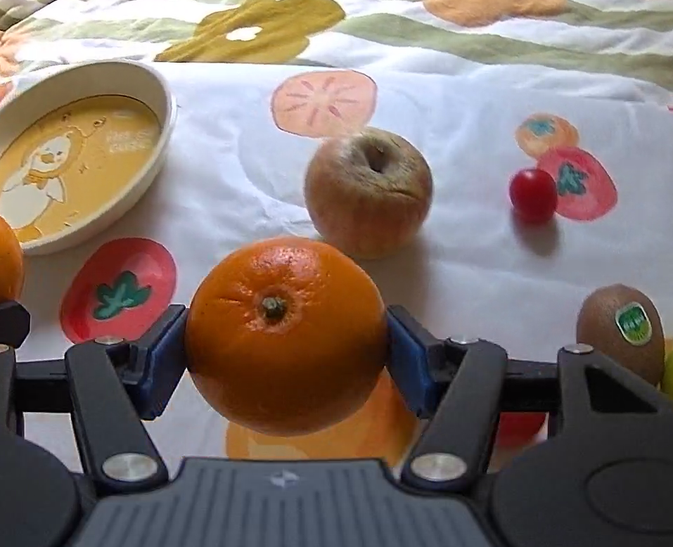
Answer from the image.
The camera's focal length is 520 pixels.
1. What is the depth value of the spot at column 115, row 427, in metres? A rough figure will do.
0.07 metres
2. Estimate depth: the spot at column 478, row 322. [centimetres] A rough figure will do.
28 centimetres
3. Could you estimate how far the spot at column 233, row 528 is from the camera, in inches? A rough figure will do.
2 inches
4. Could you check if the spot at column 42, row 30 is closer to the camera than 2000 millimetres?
yes
